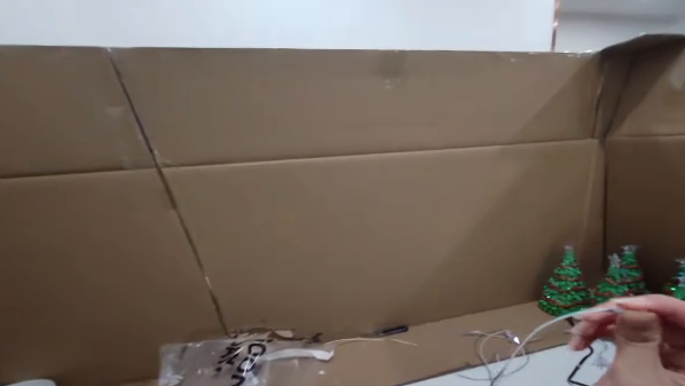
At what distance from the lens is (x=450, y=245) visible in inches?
26.27

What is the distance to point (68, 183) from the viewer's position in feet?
1.823

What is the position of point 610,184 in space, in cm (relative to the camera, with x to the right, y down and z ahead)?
(52.5, -3.0, 64.9)

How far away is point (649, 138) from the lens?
560 millimetres

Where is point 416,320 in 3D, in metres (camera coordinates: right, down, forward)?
(0.145, 0.339, 0.663)

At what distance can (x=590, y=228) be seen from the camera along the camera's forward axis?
683mm

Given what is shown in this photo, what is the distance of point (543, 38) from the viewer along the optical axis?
1.884 metres

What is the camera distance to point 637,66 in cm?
61.0

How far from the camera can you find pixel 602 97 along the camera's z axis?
2.048 feet

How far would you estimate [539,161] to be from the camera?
655 mm

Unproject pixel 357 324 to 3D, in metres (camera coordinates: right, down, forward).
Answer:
(0.025, 0.338, 0.655)

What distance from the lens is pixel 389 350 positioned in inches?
23.34
